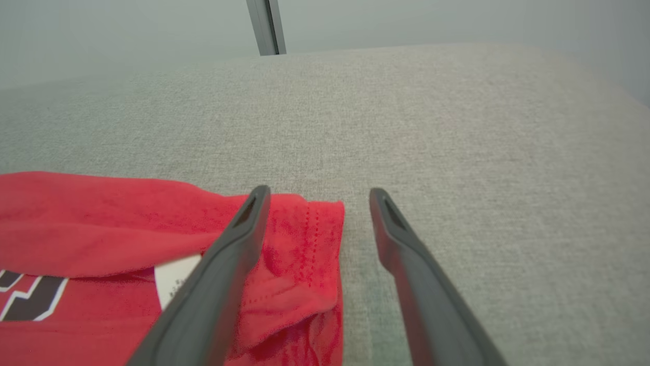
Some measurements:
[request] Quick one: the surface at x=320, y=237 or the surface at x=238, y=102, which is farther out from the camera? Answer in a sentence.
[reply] Between the surface at x=238, y=102 and the surface at x=320, y=237, the more distant from the lens is the surface at x=238, y=102.
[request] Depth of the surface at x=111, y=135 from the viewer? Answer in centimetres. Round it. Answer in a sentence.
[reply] The surface at x=111, y=135 is at a depth of 21 cm.
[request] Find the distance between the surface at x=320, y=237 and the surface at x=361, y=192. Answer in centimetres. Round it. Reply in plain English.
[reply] Straight-line distance, the surface at x=320, y=237 to the surface at x=361, y=192: 4 cm.
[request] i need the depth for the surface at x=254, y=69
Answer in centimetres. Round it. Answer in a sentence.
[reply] The camera is separated from the surface at x=254, y=69 by 28 cm.
